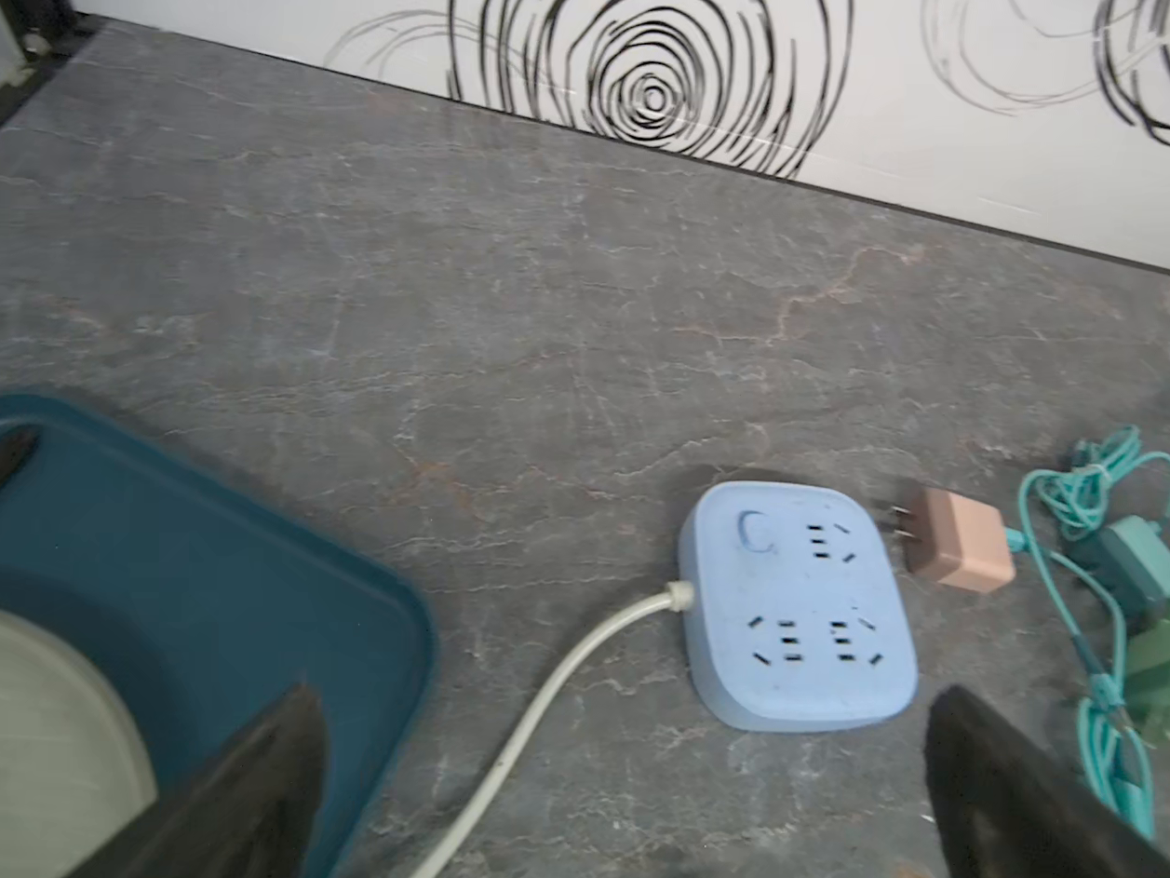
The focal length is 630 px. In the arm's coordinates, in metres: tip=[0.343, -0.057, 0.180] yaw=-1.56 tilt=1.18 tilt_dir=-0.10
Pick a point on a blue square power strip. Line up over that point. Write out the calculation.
Blue square power strip: pixel (795, 609)
Where the gripper would land: (504, 823)
Error right in the image ≈ 0.113 m
Error up in the image ≈ 0.072 m
Image right, in the arm's axes = (cos(yaw), sin(yaw)) = (cos(-1.56), sin(-1.56)) = (0.011, -1.000)
Image up, in the arm's axes = (-sin(yaw), cos(yaw)) = (1.000, 0.011)
Move = error right × image right + error up × image up = 0.113 × (0.011, -1.000) + 0.072 × (1.000, 0.011) = (0.073, -0.112) m
Target = tip + move = (0.343, -0.057) + (0.073, -0.112) = (0.416, -0.169) m
Distance to move = √(0.073² + (-0.112)²) = 0.134 m
Lined up before the move (within 0.02 m)? 0.134 ≥ 0.02, so no
